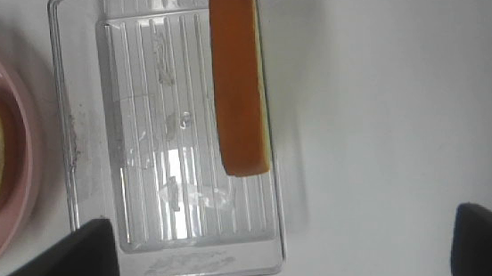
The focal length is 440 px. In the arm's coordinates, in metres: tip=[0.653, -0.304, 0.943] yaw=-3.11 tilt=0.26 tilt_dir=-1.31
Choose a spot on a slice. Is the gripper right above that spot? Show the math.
Slice: at (236, 52)
Spot straight below the gripper: (288, 140)
Gap right in the picture ≈ -0.022 m
Gap up in the picture ≈ 0.056 m
Picture right, in the arm's axes = (cos(yaw), sin(yaw)) = (cos(-3.11), sin(-3.11)) = (-1.000, -0.032)
Picture up, in the arm's axes = (-sin(yaw), cos(yaw)) = (0.032, -1.000)
Move = gap right * picture right + gap up * picture up = -0.022 * (-1.000, -0.032) + 0.056 * (0.032, -1.000) = (0.024, -0.055) m
New position = tip + move = (0.653, -0.304) + (0.024, -0.055) = (0.677, -0.359) m
Distance to move = sqrt(0.024^2 + (-0.055)^2) = 0.060 m
Lined up (within 0.02 m)? 0.060 >= 0.02, so no
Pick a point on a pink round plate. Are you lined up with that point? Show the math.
Pink round plate: at (11, 218)
Spot straight below the gripper: (288, 140)
Gap right in the picture ≈ -0.196 m
Gap up in the picture ≈ -0.057 m
Picture right, in the arm's axes = (cos(yaw), sin(yaw)) = (cos(-3.11), sin(-3.11)) = (-1.000, -0.032)
Picture up, in the arm's axes = (-sin(yaw), cos(yaw)) = (0.032, -1.000)
Move = gap right * picture right + gap up * picture up = -0.196 * (-1.000, -0.032) + (-0.057) * (0.032, -1.000) = (0.194, 0.063) m
New position = tip + move = (0.653, -0.304) + (0.194, 0.063) = (0.847, -0.241) m
Distance to move = sqrt(0.194^2 + 0.063^2) = 0.204 m
Lined up (within 0.02 m)? 0.204 >= 0.02, so no
